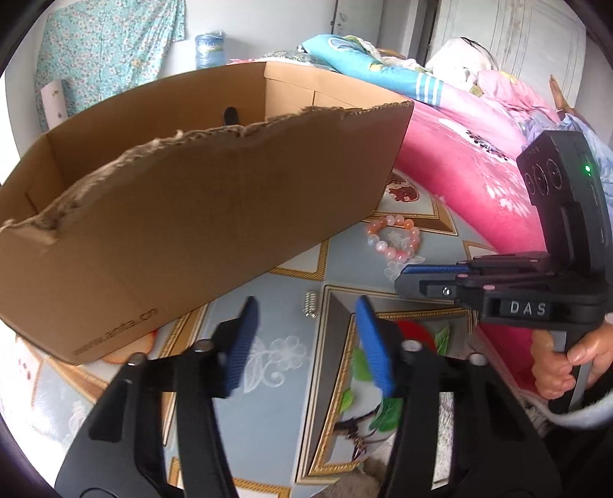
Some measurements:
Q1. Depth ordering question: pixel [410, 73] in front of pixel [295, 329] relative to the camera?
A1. Nope.

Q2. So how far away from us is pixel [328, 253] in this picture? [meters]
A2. 0.183

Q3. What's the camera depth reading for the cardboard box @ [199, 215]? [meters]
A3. 0.094

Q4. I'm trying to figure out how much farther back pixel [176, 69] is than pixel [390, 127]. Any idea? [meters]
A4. 1.177

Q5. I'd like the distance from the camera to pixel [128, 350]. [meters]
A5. 0.109

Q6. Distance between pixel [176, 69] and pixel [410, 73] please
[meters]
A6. 1.872

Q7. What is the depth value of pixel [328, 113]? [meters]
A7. 0.100

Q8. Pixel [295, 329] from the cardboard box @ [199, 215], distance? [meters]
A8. 0.089

